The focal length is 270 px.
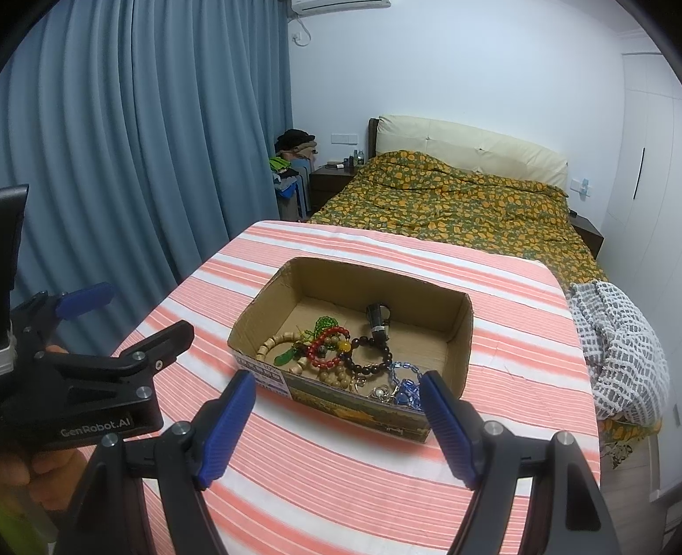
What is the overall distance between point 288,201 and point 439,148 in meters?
1.326

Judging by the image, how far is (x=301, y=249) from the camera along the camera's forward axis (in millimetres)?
654

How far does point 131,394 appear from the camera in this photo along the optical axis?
76mm

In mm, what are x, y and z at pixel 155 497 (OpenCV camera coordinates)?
(-242, 279, 197)

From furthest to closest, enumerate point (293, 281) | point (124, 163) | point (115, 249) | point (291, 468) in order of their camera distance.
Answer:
point (115, 249) > point (124, 163) > point (293, 281) > point (291, 468)

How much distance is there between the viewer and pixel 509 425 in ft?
0.911

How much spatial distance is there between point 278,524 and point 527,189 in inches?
91.47

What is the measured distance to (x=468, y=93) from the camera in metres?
1.634

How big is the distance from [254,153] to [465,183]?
1.556 meters

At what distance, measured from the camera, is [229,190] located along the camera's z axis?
1.674 meters

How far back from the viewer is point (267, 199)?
6.462ft

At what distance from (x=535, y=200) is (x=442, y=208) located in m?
0.827

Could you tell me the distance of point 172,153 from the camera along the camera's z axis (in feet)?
4.006

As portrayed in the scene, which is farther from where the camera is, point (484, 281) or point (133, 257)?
point (133, 257)

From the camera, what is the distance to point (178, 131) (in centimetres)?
118.1

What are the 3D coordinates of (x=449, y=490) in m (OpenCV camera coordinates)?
(0.130, 0.245, 0.223)

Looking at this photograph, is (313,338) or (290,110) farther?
(290,110)

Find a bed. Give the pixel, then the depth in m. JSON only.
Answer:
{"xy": [465, 206], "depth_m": 1.613}
